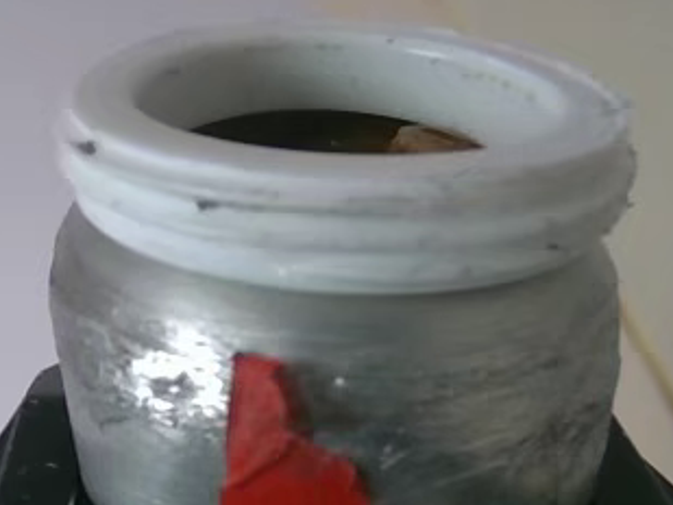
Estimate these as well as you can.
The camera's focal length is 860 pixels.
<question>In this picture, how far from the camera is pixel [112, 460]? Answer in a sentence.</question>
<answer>The depth is 6.1 centimetres.</answer>
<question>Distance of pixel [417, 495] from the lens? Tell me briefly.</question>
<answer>5.8 centimetres, roughly.</answer>
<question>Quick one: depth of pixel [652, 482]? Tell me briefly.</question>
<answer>Looks like 7.5 centimetres.</answer>
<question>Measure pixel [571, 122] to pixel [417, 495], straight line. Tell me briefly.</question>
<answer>Straight line: 2.9 centimetres.</answer>
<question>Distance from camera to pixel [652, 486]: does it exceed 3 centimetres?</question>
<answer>Yep</answer>
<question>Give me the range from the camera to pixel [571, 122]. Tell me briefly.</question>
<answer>Depth: 6.5 centimetres.</answer>
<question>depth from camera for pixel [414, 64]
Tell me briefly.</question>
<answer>7.4 centimetres.</answer>
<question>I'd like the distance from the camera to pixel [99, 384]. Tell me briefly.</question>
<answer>6.0 centimetres.</answer>
